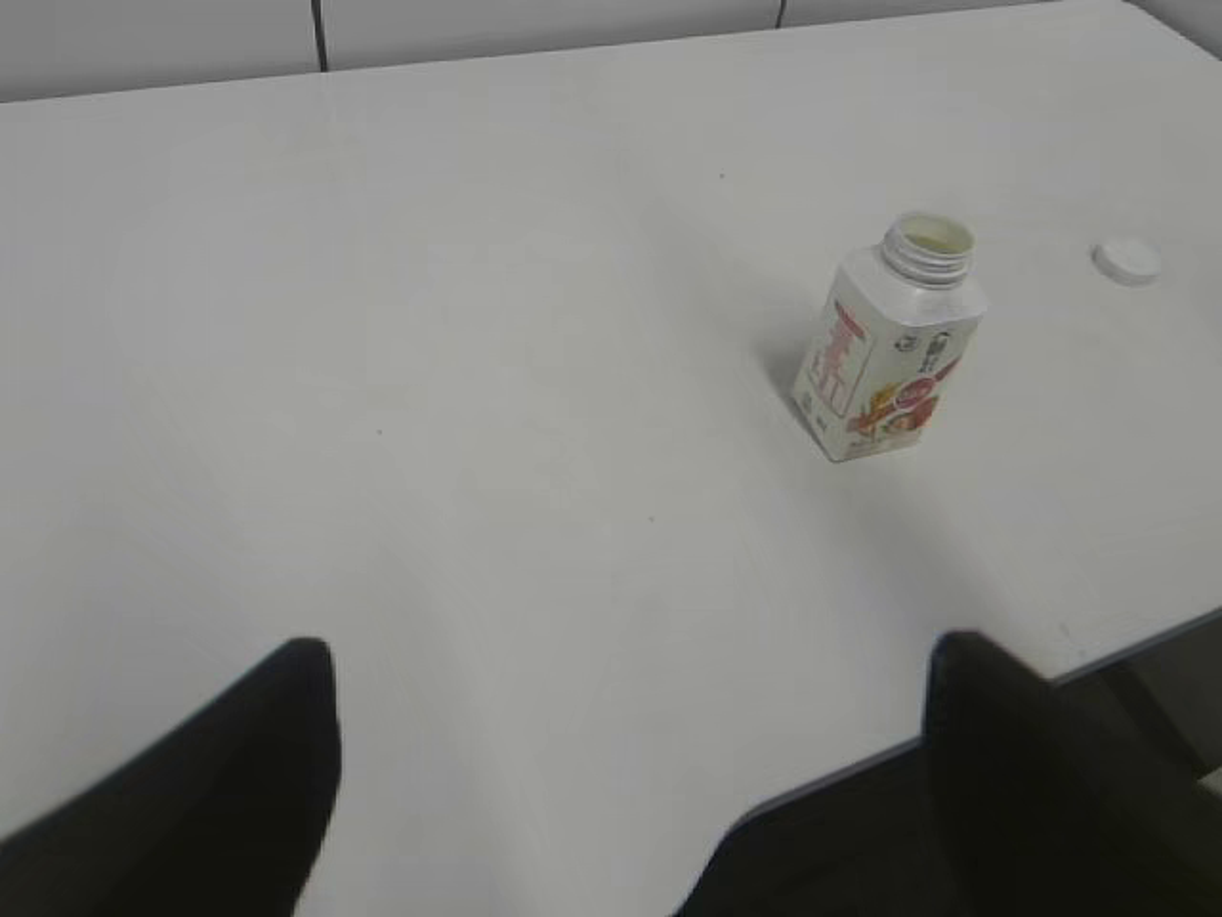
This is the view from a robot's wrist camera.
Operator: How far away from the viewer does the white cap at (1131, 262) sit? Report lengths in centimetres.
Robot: 62.0 cm
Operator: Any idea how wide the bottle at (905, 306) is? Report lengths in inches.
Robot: 2.6 in
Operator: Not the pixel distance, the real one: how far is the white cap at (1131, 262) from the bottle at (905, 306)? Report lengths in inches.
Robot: 12.2 in
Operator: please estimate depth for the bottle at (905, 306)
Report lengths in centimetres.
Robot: 40.3 cm
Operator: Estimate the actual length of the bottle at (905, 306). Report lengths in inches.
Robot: 4.9 in
